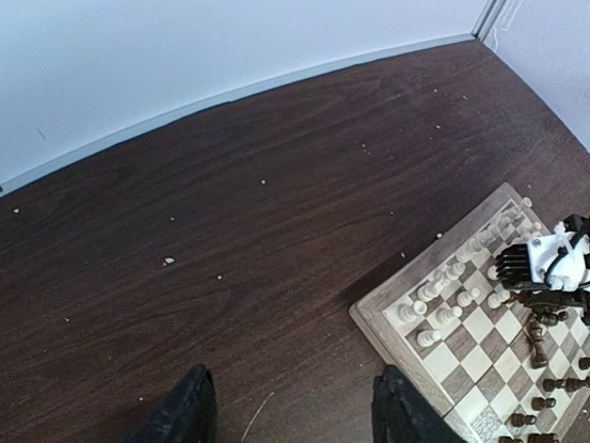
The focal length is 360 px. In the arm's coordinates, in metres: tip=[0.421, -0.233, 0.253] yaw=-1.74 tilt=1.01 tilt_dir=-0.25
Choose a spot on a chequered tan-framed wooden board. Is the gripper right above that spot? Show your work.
Chequered tan-framed wooden board: at (477, 378)
Spot straight below the gripper: (262, 399)
Error right in the image ≈ 0.211 m
Error up in the image ≈ 0.006 m
Image right, in the arm's axes = (cos(yaw), sin(yaw)) = (cos(-1.74), sin(-1.74)) = (-0.168, -0.986)
Image up, in the arm's axes = (-sin(yaw), cos(yaw)) = (0.986, -0.168)
Move = error right × image right + error up × image up = 0.211 × (-0.168, -0.986) + 0.006 × (0.986, -0.168) = (-0.030, -0.209) m
Target = tip + move = (0.421, -0.233) + (-0.030, -0.209) = (0.391, -0.442) m
Distance to move = √((-0.030)² + (-0.209)²) = 0.211 m
Lined up (within 0.02 m)? 0.211 ≥ 0.02, so no
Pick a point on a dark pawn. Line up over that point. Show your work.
Dark pawn: at (539, 405)
Spot straight below the gripper: (262, 399)
Error right in the image ≈ 0.288 m
Error up in the image ≈ -0.038 m
Image right, in the arm's axes = (cos(yaw), sin(yaw)) = (cos(-1.74), sin(-1.74)) = (-0.168, -0.986)
Image up, in the arm's axes = (-sin(yaw), cos(yaw)) = (0.986, -0.168)
Move = error right × image right + error up × image up = 0.288 × (-0.168, -0.986) + (-0.038) × (0.986, -0.168) = (-0.086, -0.278) m
Target = tip + move = (0.421, -0.233) + (-0.086, -0.278) = (0.335, -0.511) m
Distance to move = √((-0.086)² + (-0.278)²) = 0.291 m
Lined up already (within 0.02 m)? 0.291 ≥ 0.02, so no
